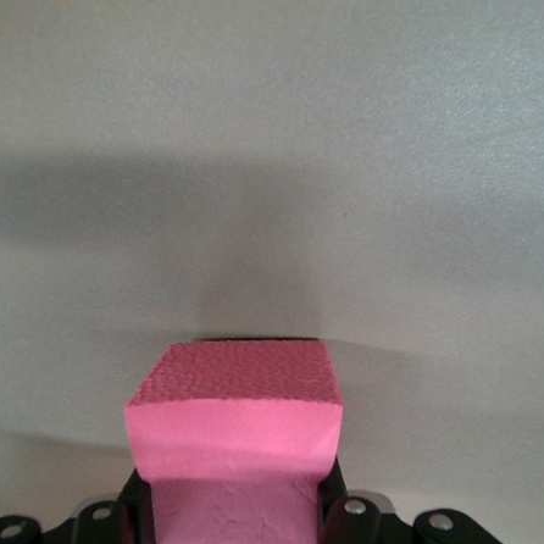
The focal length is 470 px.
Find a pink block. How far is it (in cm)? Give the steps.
Location: (234, 421)
Edges: (136, 462), (332, 462)
Size in the image = 332 - 136 = 196 px
Real size: about 5.3 cm
Depth = focal length * real size / size in the image = 470 * 5.3 / 196 = 12.7 cm
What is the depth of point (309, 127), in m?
0.166
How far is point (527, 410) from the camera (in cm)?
18.5
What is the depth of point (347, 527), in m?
0.106
